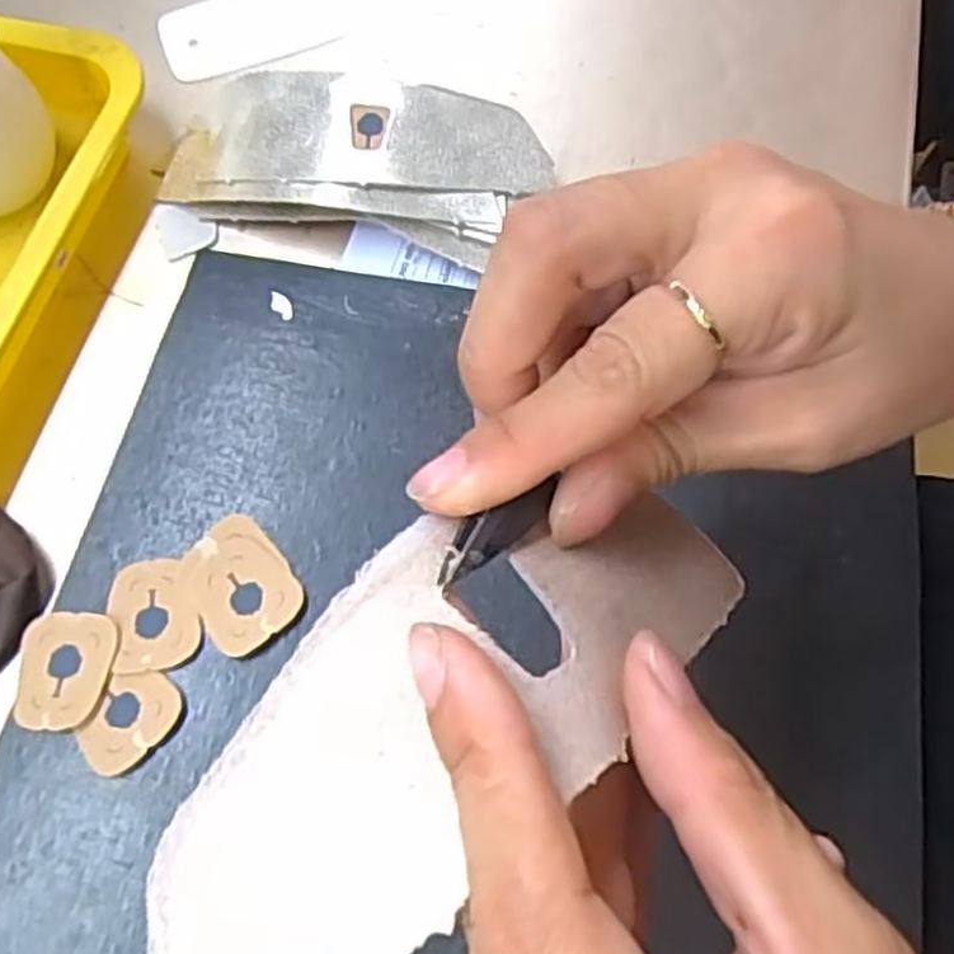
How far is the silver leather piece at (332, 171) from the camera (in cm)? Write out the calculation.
Opposite edges: (212, 111), (555, 184)
Actual size ≈ 16.1 cm
Apparent size = √((555 − 212)² + (184 − 111)²) = 351 px
Focal length ≈ 920 px
Depth = focal length × actual size / apparent size = 920 × 16.1 / 351 = 42.2 cm
